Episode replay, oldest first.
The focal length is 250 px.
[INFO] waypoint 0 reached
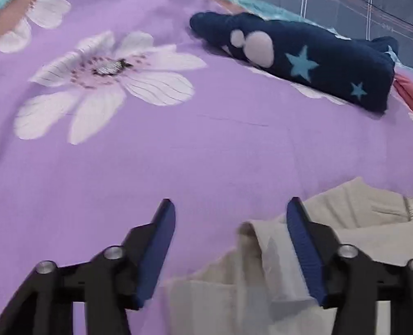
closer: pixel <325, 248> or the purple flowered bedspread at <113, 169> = pixel <325, 248>
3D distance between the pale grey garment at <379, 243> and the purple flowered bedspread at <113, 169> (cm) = 21.6
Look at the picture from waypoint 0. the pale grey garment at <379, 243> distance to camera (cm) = 15.9
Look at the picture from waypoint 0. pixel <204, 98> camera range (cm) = 25.2
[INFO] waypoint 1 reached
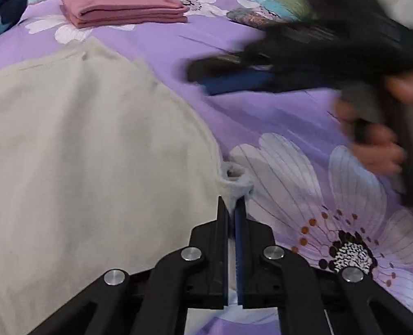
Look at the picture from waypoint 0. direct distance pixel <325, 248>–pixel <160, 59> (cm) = 30.4
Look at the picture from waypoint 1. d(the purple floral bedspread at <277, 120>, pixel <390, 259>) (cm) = 17.2
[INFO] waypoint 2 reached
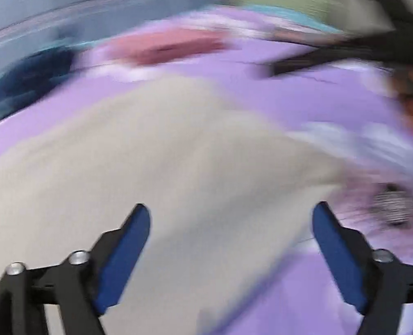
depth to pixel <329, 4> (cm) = 82.0
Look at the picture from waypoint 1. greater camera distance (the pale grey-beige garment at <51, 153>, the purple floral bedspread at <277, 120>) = purple floral bedspread
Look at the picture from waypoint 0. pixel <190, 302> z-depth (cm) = 12.5
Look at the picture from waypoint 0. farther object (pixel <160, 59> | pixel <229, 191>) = pixel <160, 59>
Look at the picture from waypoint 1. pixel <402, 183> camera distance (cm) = 14.0
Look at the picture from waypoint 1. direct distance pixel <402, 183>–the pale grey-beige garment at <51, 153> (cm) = 24.9
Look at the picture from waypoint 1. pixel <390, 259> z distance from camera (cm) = 16.4
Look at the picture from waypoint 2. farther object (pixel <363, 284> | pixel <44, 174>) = pixel <44, 174>
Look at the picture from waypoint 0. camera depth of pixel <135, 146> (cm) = 20.2
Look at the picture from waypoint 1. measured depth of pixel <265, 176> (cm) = 19.3
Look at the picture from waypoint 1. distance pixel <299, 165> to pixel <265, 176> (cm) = 4.1
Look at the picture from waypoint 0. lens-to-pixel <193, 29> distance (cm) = 42.8
